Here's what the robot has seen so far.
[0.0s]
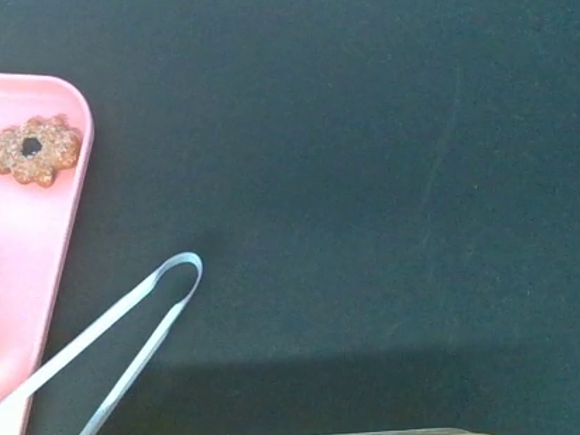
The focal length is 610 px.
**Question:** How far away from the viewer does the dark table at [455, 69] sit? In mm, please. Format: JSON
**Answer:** {"result_mm": 312}

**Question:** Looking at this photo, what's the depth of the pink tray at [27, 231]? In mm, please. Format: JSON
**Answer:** {"result_mm": 297}

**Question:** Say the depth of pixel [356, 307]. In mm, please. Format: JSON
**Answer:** {"result_mm": 281}

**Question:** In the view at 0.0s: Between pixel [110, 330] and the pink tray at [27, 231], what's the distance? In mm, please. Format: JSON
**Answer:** {"result_mm": 69}

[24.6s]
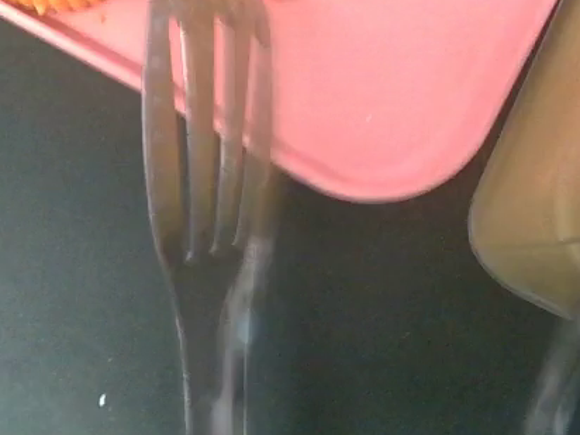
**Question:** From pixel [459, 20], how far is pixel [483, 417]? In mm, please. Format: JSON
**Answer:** {"result_mm": 110}

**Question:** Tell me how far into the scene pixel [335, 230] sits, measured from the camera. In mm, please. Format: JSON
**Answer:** {"result_mm": 173}

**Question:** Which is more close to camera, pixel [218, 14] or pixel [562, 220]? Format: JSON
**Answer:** {"result": "pixel [562, 220]"}

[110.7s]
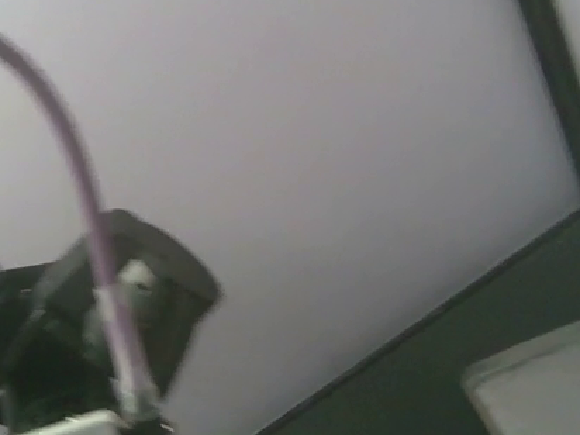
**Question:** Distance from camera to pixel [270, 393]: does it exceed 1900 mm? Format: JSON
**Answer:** {"result": false}

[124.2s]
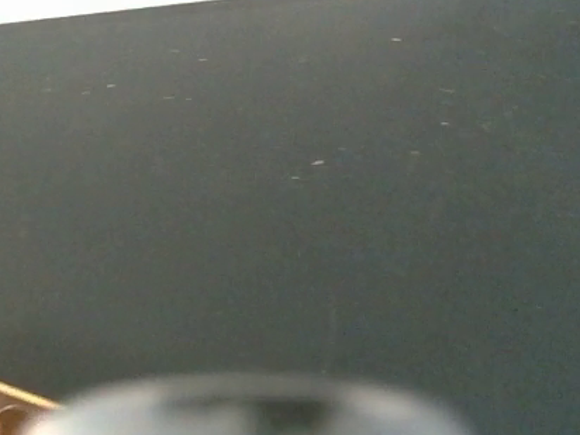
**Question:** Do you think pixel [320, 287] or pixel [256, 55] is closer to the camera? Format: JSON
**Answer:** {"result": "pixel [320, 287]"}

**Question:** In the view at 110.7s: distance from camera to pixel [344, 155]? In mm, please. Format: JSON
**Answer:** {"result_mm": 713}

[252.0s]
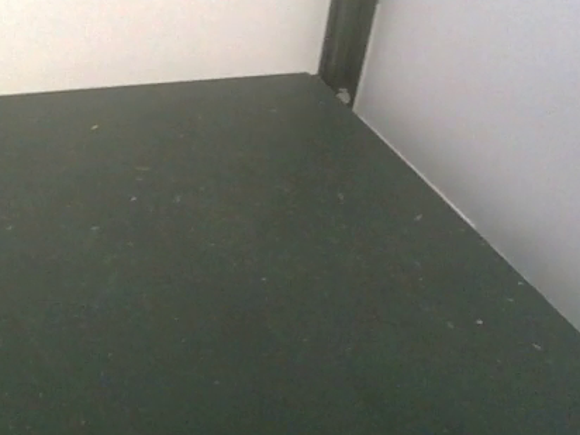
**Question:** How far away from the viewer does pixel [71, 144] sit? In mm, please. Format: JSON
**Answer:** {"result_mm": 390}

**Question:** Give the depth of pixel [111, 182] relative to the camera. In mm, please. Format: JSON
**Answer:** {"result_mm": 362}

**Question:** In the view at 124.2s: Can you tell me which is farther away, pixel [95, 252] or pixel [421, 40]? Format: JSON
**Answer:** {"result": "pixel [421, 40]"}

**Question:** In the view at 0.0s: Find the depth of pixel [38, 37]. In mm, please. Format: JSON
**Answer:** {"result_mm": 334}

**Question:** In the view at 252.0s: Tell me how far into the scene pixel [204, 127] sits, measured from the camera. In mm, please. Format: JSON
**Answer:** {"result_mm": 435}

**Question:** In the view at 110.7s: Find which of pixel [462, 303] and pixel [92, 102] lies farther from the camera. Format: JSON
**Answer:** {"result": "pixel [462, 303]"}

